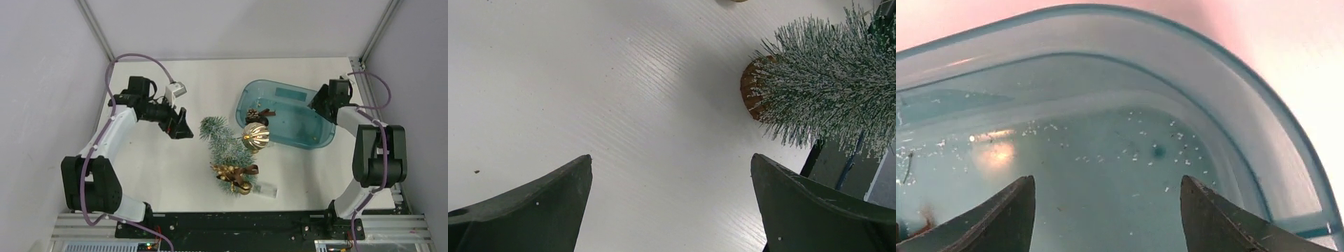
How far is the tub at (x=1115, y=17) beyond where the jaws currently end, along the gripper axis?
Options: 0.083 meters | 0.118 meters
0.083 meters
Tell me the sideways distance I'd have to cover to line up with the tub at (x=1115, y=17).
Right 0.004 meters.
